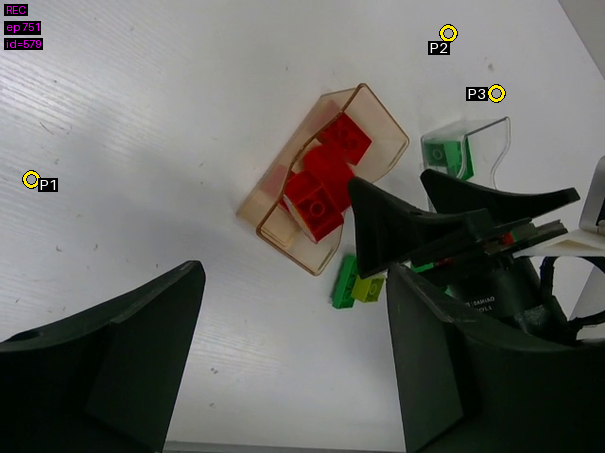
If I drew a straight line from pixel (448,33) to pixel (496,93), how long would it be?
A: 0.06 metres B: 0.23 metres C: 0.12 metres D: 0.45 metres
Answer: C
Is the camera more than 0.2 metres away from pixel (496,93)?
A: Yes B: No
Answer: A
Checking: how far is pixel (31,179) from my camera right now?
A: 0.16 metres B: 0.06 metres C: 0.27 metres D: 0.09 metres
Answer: C
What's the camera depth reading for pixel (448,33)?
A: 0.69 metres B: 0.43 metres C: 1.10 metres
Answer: B
